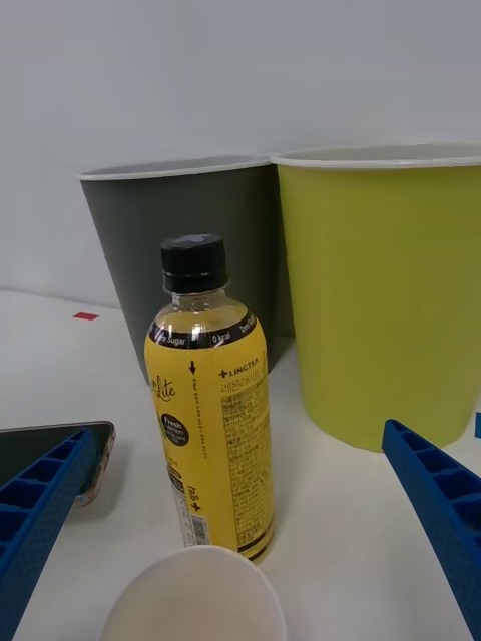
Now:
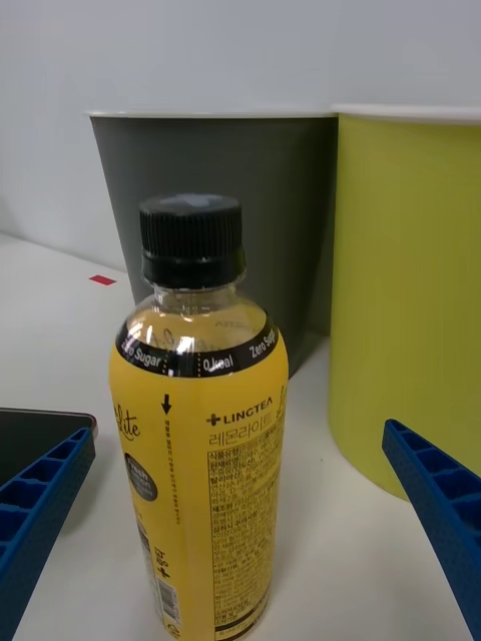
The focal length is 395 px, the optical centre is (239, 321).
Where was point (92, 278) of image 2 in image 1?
[76, 316]
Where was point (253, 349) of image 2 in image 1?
[241, 327]
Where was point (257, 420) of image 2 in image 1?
[250, 373]
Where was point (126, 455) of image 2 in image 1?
[163, 415]
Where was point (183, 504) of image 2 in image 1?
[208, 440]
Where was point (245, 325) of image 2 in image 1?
[234, 313]
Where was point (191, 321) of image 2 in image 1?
[199, 314]
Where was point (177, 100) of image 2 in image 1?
[139, 153]
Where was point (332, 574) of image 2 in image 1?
[320, 509]
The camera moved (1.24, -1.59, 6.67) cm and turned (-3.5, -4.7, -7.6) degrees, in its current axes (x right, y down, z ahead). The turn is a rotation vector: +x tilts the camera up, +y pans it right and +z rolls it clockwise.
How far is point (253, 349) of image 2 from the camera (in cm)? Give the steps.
Match in image 1: (241, 327)
Lens distortion: small
Corrected for the turn = (241, 327) rotated by (3.5, 4.7, 7.6) degrees = (274, 305)
Disparity in y = 305 - 349 = -44 px
Pixels from centre = 305 - 321 = -16 px
Depth = (focal length * move down - pixels from centre * move ahead) / disparity = (395 * (-1.59) - (-16) * 6.67) / (-44) = (-628.05 - (-106.72)) / (-44) = -521.33 / (-44) = 11.8 cm
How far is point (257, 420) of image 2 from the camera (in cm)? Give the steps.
Match in image 1: (250, 373)
Lens distortion: small
Corrected for the turn = (250, 373) rotated by (3.5, 4.7, 7.6) degrees = (277, 352)
Disparity in y = 352 - 420 = -68 px
Pixels from centre = 352 - 321 = 31 px
Depth = (focal length * move down - pixels from centre * move ahead) / disparity = (395 * (-1.59) - 31 * 6.67) / (-68) = (-628.05 - 206.77) / (-68) = -834.82 / (-68) = 12.3 cm
